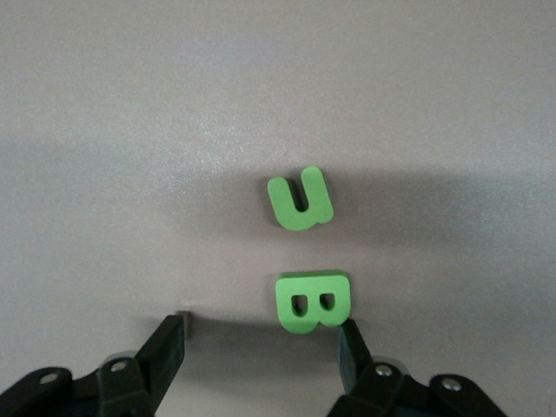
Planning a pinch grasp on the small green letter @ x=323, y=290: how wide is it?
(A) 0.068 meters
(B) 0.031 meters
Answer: (B)
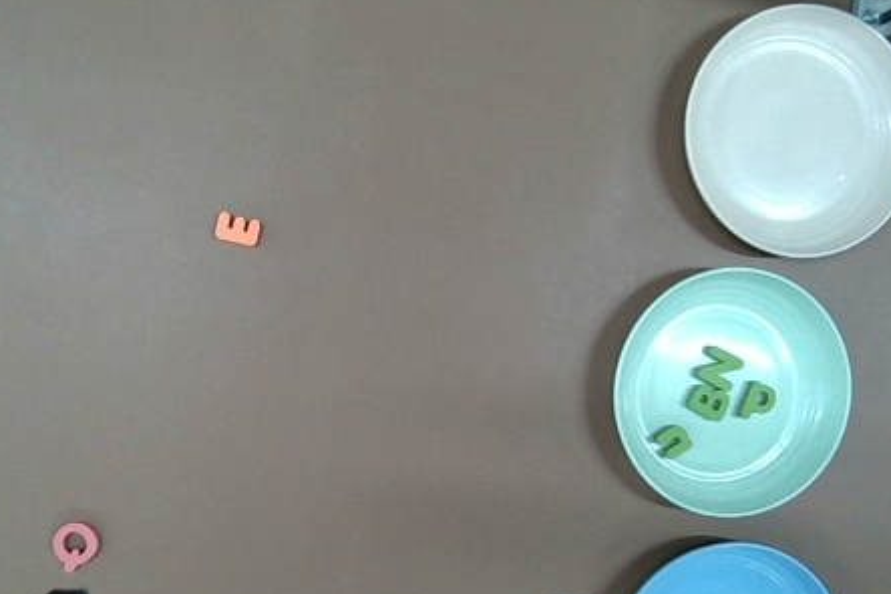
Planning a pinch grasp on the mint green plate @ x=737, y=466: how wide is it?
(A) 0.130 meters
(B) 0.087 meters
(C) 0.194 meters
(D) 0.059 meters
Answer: (C)
